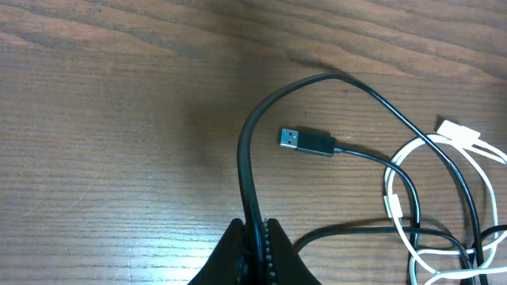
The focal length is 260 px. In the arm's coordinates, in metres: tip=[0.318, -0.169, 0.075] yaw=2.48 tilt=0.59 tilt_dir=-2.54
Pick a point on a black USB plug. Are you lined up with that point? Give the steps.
Black USB plug: pixel (306, 142)
Spot straight below the gripper: (229, 203)
Gap right in the picture ~ 0.054 m
Gap up in the picture ~ 0.043 m
Picture right, in the arm's axes = (cos(yaw), sin(yaw)) = (cos(2.48), sin(2.48)) = (-0.789, 0.614)
Picture up, in the arm's axes = (-sin(yaw), cos(yaw)) = (-0.614, -0.789)
Move = gap right * picture right + gap up * picture up = 0.054 * (-0.789, 0.614) + 0.043 * (-0.614, -0.789) = (-0.069, -0.001) m
Target = tip + move = (0.318, -0.169) + (-0.069, -0.001) = (0.249, -0.170) m
Distance to move = sqrt((-0.069)**2 + (-0.001)**2) = 0.069 m
Lined up (within 0.02 m)? 0.069 >= 0.02, so no
